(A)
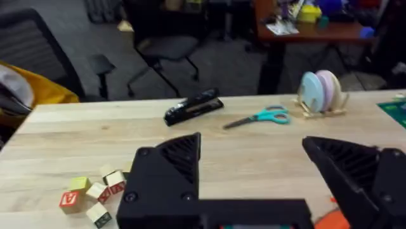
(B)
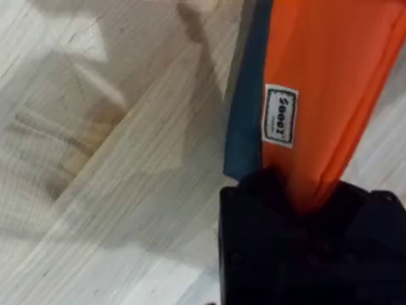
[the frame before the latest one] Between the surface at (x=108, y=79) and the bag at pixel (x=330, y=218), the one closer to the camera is the bag at pixel (x=330, y=218).
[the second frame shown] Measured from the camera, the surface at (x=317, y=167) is 15.3 cm away.
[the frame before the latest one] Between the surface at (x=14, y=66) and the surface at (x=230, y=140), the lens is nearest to the surface at (x=230, y=140).
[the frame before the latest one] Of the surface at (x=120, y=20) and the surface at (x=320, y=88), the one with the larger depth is the surface at (x=120, y=20).
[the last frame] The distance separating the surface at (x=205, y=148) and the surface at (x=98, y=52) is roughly 9.2 cm.
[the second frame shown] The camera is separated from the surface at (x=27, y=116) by 17.2 cm.
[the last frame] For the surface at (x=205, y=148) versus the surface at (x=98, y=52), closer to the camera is the surface at (x=98, y=52).
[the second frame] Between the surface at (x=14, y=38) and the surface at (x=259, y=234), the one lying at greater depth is the surface at (x=14, y=38).
